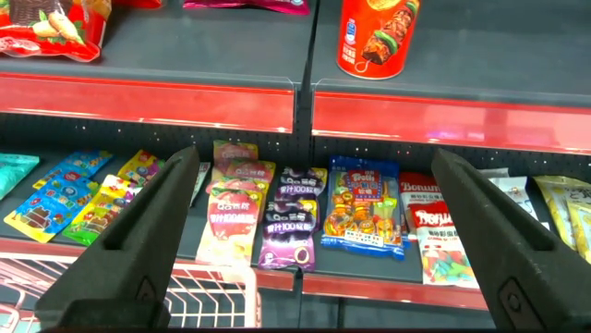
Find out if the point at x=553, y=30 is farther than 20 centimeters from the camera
yes

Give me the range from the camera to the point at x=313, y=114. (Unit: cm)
Close to 28 centimeters.

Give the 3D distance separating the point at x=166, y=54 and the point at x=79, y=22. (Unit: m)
Looks like 0.09 meters.

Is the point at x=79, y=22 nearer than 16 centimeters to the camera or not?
no

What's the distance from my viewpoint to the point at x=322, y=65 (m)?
Depth: 0.30 meters.

